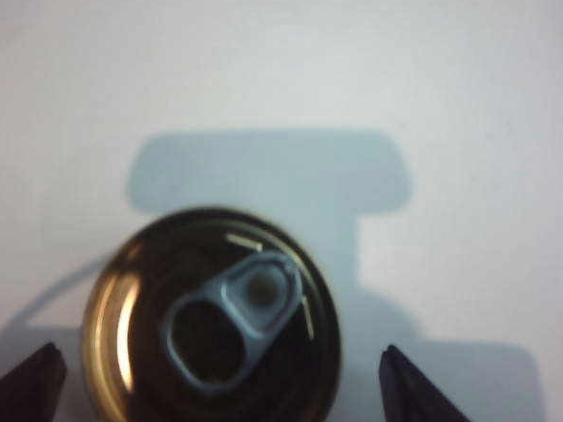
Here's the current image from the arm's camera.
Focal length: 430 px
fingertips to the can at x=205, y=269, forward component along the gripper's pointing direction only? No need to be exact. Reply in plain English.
Along the tool axis, the can at x=205, y=269 sits beyond the tool tip by 1 cm.
